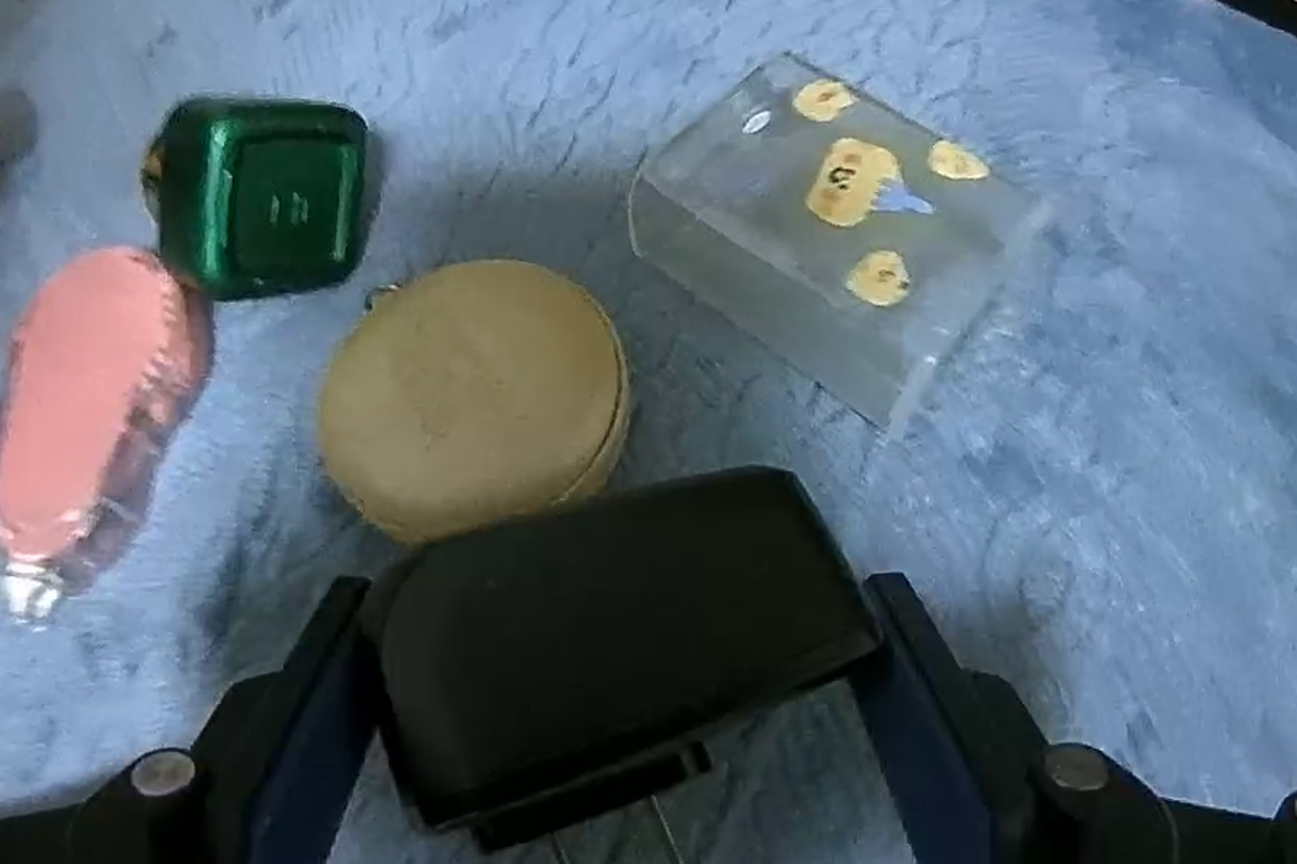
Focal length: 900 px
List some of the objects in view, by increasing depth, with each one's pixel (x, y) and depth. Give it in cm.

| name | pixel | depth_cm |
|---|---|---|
| clear plastic box | [855, 240] | 13.7 |
| round beige case | [473, 394] | 14.4 |

